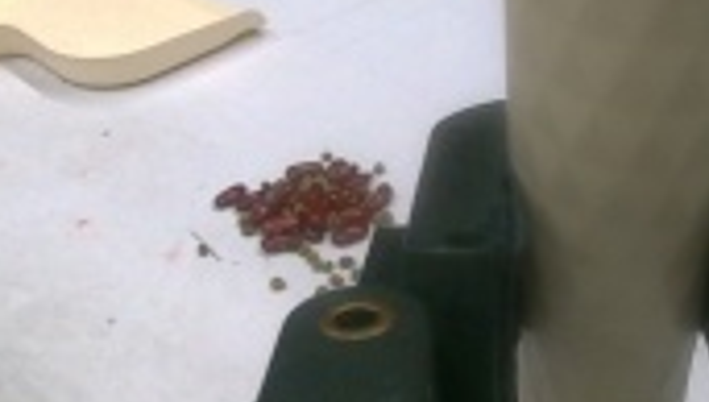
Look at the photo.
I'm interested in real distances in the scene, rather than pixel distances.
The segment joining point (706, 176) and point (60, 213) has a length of 346 mm.
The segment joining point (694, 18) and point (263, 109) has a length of 384 mm.
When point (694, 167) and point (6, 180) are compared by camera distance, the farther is point (6, 180).
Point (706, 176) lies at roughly 80 mm from the camera.
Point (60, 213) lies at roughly 393 mm from the camera.
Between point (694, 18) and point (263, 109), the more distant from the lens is point (263, 109).
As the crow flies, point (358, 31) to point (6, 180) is 191 mm.
